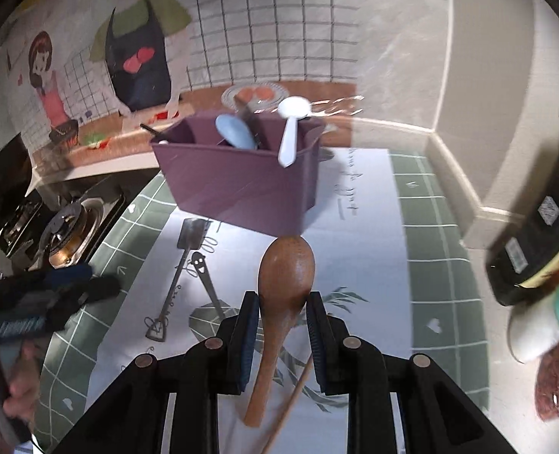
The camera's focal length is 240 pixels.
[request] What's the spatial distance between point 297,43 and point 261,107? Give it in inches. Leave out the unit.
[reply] 5.1
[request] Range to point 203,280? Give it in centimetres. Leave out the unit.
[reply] 22.9
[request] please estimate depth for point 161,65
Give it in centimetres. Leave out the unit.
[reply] 31.4
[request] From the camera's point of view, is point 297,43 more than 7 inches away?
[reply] yep
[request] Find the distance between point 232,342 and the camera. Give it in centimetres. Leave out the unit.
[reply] 7.5
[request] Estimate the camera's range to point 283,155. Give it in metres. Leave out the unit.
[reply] 0.168
